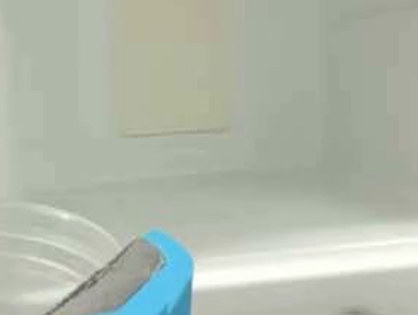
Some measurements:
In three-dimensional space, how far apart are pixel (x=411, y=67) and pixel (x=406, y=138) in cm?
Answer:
4.9 centimeters
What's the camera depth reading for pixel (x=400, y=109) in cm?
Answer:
48.6 centimeters
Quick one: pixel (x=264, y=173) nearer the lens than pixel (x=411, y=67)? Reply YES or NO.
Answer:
NO
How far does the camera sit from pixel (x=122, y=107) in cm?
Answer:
54.9 centimeters
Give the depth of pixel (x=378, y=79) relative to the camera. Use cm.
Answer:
51.3 centimeters
